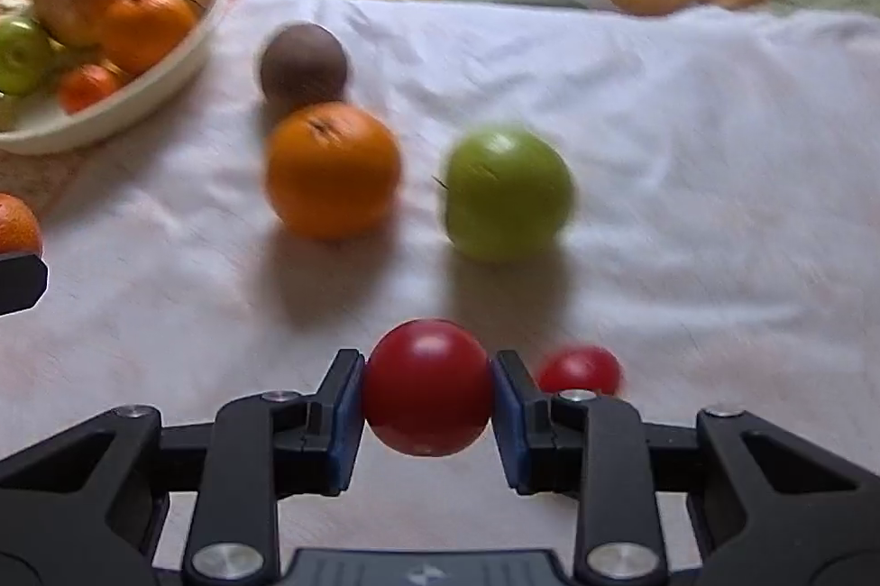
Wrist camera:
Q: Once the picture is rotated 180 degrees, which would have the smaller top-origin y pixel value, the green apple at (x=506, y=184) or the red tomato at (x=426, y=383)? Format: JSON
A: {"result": "the red tomato"}
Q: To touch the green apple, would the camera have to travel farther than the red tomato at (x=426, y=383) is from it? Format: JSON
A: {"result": "yes"}
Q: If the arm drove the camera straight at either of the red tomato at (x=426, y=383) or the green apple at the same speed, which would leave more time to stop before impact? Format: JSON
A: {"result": "the green apple"}
